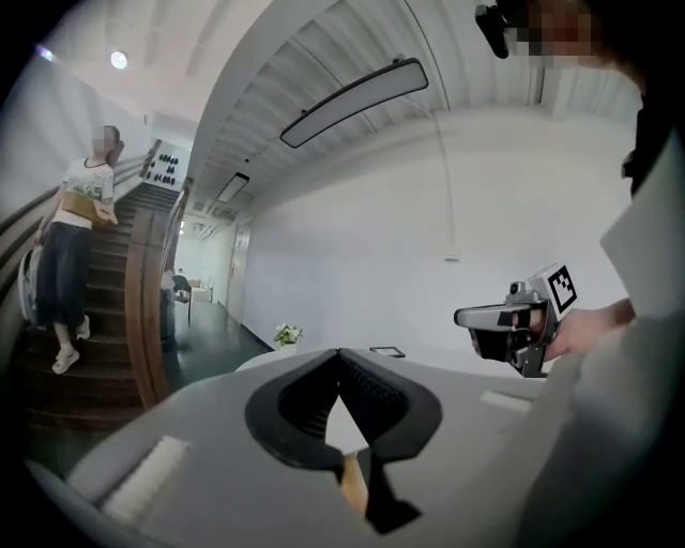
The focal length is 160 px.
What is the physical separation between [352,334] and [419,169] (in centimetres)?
141.7

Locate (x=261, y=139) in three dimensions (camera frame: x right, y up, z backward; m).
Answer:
(-0.955, 1.590, -1.503)

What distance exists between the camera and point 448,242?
0.914 metres

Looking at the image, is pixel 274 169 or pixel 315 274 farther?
pixel 274 169

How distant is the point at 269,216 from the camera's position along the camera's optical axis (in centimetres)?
240.3

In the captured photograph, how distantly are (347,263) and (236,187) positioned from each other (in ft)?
6.989

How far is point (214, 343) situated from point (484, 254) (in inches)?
122.12

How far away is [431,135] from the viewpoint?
100.2 cm

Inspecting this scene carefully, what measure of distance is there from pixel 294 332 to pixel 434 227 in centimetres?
104.0

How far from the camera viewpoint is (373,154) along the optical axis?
4.375 feet

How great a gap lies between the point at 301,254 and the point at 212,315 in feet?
9.296

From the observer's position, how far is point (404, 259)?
3.567 ft

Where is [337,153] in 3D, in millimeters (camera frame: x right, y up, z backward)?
(-42, 1371, -1628)

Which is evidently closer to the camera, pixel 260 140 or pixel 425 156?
pixel 425 156

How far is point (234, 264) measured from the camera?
321.6 centimetres

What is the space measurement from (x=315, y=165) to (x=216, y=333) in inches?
115.97

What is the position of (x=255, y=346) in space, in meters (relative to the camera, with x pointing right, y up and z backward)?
(-1.264, -1.098, -2.092)

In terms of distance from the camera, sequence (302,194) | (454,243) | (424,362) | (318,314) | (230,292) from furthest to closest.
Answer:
(230,292)
(302,194)
(318,314)
(454,243)
(424,362)

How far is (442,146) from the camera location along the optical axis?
0.950 meters

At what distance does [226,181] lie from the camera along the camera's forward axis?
7.739ft

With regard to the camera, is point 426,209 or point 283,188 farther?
point 283,188

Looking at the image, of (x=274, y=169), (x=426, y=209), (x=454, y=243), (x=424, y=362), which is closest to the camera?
(x=424, y=362)

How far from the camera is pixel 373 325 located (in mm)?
1171
